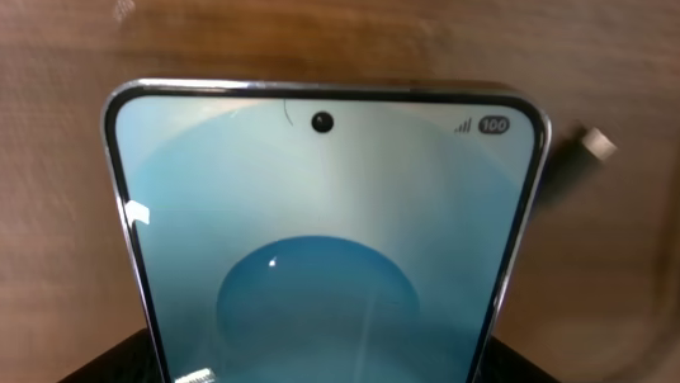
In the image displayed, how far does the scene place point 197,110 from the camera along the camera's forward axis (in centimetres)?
6.3

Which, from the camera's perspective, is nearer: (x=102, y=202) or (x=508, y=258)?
(x=508, y=258)

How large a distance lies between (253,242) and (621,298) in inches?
8.03

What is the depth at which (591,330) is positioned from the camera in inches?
8.34

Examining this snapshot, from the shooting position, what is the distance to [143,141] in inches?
2.54

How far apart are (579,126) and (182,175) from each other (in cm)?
13.6

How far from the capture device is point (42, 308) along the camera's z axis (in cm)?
13.7

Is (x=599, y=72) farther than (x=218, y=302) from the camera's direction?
Yes

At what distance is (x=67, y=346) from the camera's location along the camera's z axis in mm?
148

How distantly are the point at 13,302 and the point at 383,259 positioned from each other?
0.446 ft

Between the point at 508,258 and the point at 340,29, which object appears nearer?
the point at 508,258

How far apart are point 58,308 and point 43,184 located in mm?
51

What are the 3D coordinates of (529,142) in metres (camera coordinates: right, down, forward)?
(0.030, -0.008, 0.066)

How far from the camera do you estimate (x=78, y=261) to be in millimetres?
131

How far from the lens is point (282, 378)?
3.43 inches

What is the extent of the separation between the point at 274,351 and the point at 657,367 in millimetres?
265

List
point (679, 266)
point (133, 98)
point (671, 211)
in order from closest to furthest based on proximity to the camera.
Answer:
point (133, 98) < point (671, 211) < point (679, 266)

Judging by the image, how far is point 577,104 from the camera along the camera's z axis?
14.2cm

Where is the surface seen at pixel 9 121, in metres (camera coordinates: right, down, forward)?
(-0.089, -0.019, 0.106)

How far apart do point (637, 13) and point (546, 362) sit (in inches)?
6.68

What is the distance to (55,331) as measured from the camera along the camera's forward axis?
0.469ft

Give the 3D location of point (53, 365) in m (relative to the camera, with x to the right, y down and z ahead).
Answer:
(-0.112, 0.068, 0.151)

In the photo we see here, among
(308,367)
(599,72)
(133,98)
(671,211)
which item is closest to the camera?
(133,98)
